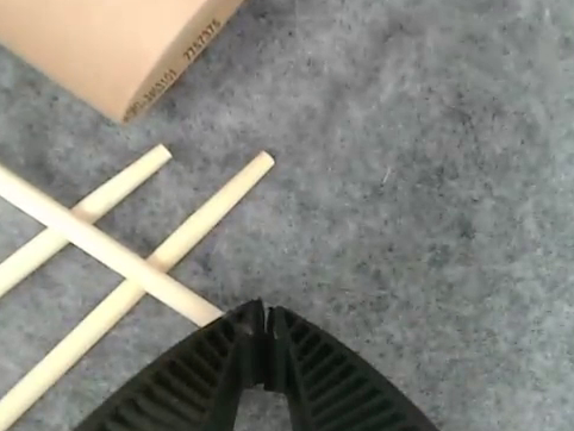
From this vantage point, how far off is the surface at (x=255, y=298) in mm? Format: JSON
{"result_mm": 139}
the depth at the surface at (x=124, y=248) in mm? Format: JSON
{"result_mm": 133}
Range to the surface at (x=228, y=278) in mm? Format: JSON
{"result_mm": 139}
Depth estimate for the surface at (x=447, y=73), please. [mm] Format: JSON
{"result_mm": 153}
